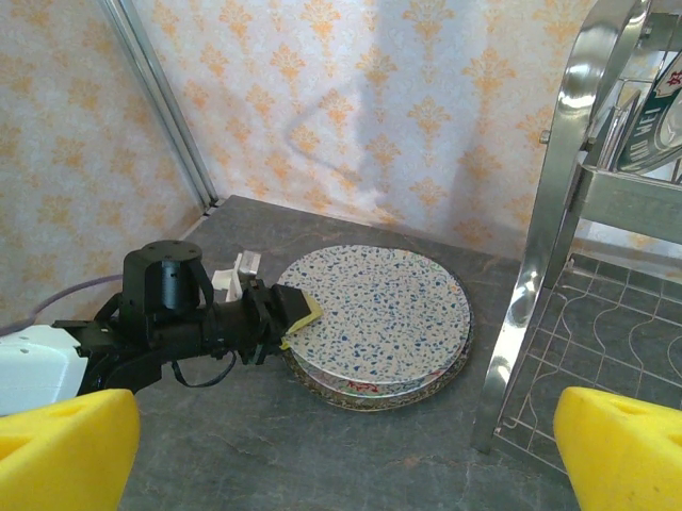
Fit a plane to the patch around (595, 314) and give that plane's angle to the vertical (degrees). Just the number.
89
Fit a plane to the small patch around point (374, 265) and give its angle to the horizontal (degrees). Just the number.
2
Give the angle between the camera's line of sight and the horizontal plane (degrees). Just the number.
45
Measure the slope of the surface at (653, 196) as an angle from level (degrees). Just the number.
84
